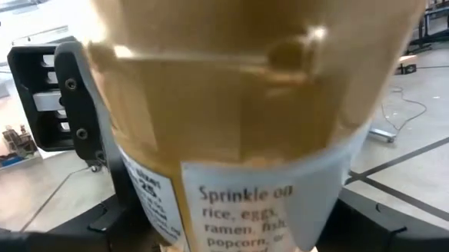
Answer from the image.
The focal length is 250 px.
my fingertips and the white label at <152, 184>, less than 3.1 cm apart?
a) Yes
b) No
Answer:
b) No
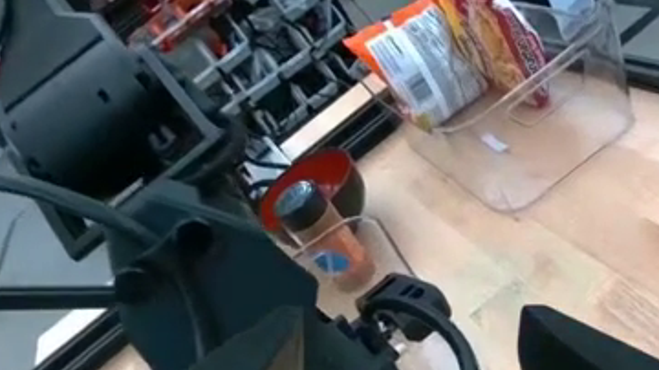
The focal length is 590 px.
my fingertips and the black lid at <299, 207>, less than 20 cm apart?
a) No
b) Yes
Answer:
a) No
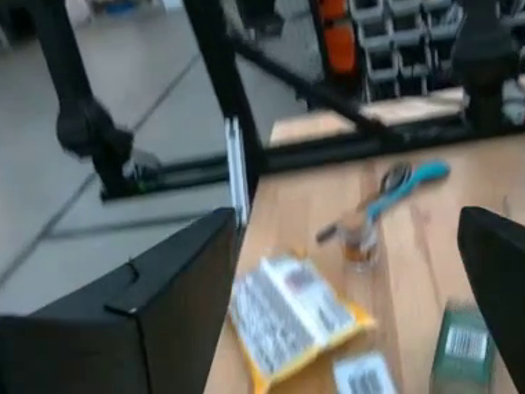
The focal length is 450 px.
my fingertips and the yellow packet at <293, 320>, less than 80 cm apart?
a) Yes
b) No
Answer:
a) Yes
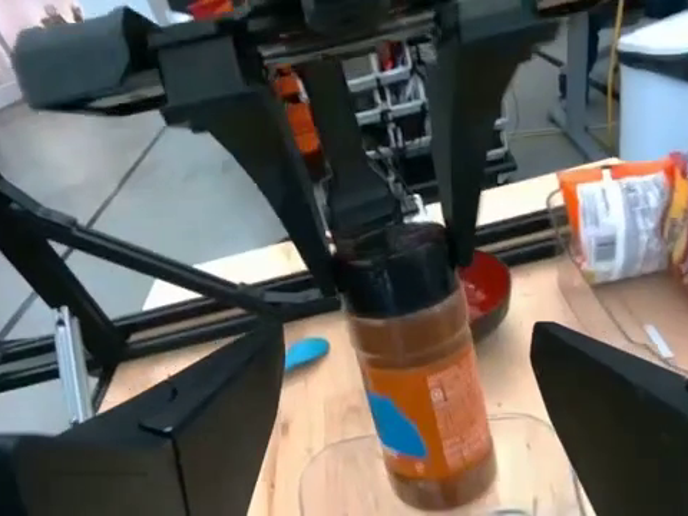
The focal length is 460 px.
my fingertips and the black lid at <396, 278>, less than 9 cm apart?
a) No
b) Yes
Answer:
b) Yes
